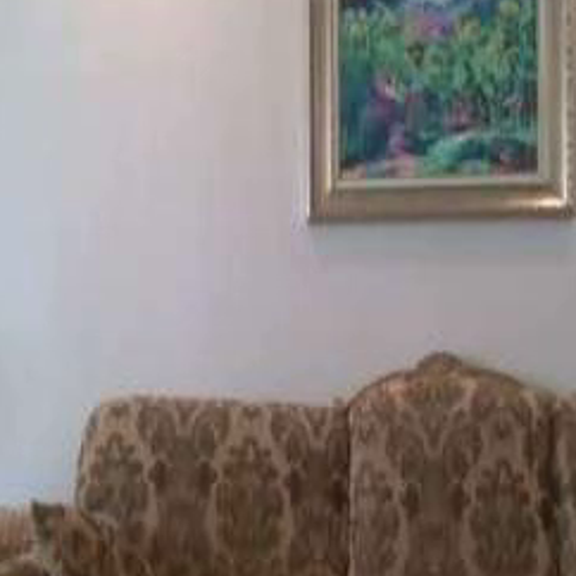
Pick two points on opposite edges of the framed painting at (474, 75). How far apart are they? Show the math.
Real span ~ 76.5 cm
Edge pixels: (313, 77), (573, 74)
Apparent span = sqrt((573 - 313)**2 + (77 - 74)**2) = 260 px
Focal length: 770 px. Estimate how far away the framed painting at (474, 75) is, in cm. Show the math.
Depth = focal length * real span / apparent span = 770 * 76.5 / 260 = 226.6 cm
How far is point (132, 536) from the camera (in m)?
2.001
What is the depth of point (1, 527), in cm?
202.0
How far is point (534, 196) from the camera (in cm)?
228.8
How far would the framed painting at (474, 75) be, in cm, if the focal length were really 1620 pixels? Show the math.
Depth = focal length * real span / apparent span = 1620 * 76.5 / 260 = 476.7 cm
